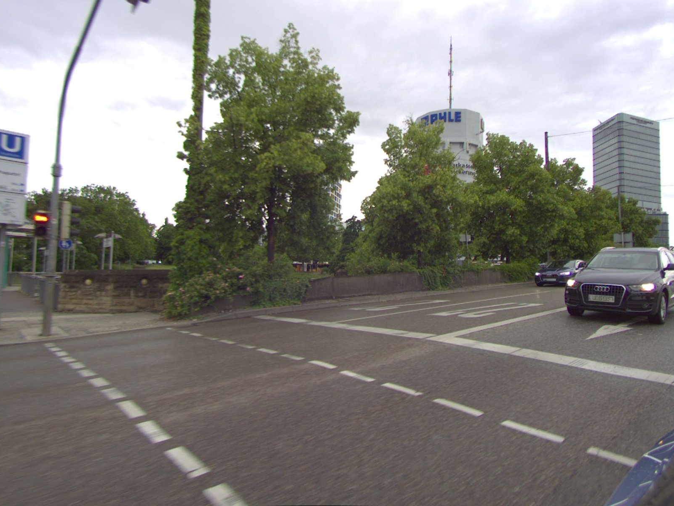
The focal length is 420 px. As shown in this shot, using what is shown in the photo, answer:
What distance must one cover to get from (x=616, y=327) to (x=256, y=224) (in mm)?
11405

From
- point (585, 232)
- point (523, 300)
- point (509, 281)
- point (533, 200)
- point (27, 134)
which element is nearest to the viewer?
point (27, 134)

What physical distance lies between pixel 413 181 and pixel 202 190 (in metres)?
9.55

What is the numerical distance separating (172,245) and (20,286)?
17485 millimetres

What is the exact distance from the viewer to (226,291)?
12227 millimetres

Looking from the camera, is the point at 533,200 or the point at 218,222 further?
the point at 533,200

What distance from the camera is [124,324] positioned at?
1086 centimetres

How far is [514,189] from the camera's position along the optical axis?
89.9 feet

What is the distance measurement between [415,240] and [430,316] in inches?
406

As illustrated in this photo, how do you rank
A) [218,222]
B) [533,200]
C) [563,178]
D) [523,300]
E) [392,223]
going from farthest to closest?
[563,178]
[533,200]
[392,223]
[218,222]
[523,300]

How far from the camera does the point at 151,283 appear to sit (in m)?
15.3

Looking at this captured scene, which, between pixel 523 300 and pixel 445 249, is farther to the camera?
pixel 445 249

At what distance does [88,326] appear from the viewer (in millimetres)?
10632

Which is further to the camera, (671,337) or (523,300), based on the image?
(523,300)

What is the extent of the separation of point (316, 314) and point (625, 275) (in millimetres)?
7269

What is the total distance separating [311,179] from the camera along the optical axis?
14891 mm

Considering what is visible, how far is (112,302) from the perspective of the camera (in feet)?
47.2

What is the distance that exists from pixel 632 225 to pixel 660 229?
4.12 meters

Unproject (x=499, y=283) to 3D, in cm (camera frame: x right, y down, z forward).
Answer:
(846, 154, 2223)

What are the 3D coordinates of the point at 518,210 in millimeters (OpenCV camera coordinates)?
(10998, -2510, 25793)

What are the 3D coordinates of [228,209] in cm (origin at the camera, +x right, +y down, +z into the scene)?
(-393, -151, 1496)

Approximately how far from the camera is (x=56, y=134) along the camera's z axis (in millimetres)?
9375

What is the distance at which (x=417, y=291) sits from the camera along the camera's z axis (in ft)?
59.1
